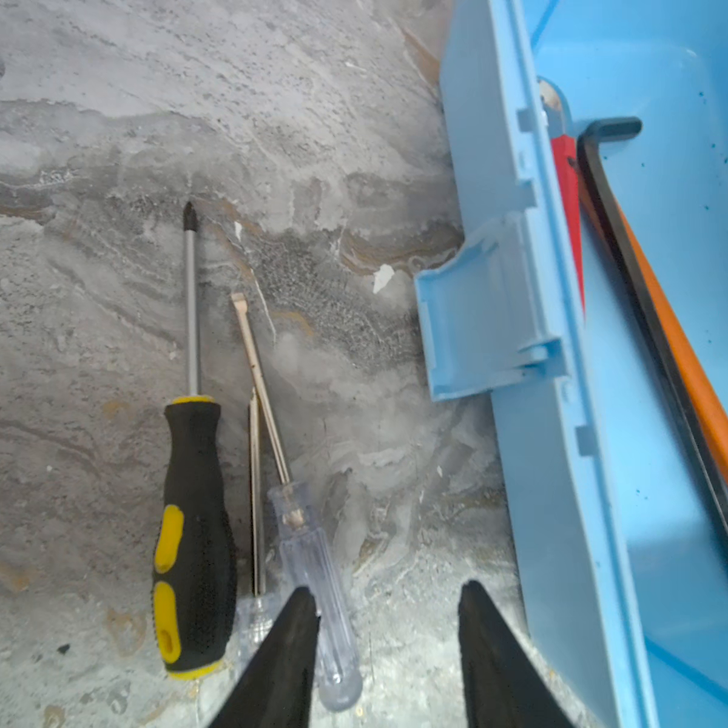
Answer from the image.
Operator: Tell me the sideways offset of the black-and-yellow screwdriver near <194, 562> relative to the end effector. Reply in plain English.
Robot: I'd say 5.9 cm left.
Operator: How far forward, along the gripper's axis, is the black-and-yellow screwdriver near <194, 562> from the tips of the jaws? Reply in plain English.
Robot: Approximately 3.0 cm.
